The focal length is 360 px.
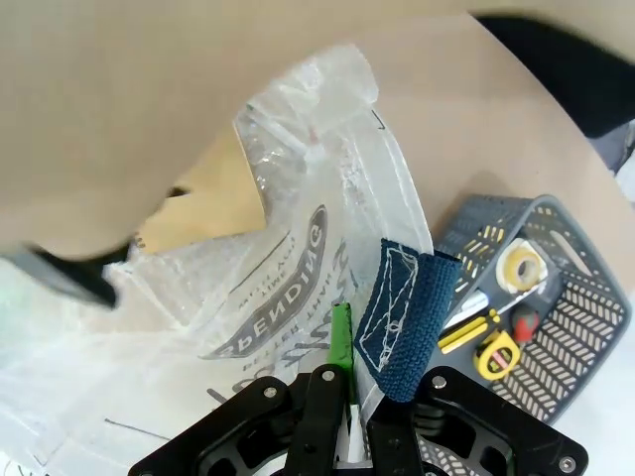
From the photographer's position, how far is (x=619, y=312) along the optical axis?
303 millimetres

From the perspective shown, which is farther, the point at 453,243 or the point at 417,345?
the point at 453,243

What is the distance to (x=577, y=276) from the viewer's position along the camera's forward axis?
36.5 cm

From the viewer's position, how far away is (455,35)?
0.332 meters

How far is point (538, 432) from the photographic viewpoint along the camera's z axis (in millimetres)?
69

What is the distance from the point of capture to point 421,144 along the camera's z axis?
14.11 inches

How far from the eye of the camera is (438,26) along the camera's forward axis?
32.8 centimetres

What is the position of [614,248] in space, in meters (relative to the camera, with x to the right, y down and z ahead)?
(0.453, 0.005, 0.415)

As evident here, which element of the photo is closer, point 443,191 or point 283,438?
point 283,438

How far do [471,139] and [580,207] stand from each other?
7.86 inches

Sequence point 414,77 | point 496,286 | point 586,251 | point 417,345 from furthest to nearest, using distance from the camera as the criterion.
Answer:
1. point 496,286
2. point 414,77
3. point 586,251
4. point 417,345

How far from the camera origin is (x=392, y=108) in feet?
1.140

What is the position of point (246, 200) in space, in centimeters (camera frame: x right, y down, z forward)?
(-6.6, -4.1, 32.5)

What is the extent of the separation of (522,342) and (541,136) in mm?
273

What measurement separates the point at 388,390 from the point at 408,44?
359mm

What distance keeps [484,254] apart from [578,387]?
8.80 inches

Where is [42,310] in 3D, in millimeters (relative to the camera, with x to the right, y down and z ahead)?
(-353, 84, 356)

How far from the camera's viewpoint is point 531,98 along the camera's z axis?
35.4 cm

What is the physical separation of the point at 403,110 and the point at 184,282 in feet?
0.954

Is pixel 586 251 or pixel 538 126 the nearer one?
pixel 586 251

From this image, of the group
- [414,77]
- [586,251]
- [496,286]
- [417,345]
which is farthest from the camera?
[496,286]

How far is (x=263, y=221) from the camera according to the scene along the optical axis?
0.335 metres

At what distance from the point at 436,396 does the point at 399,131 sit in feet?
1.029
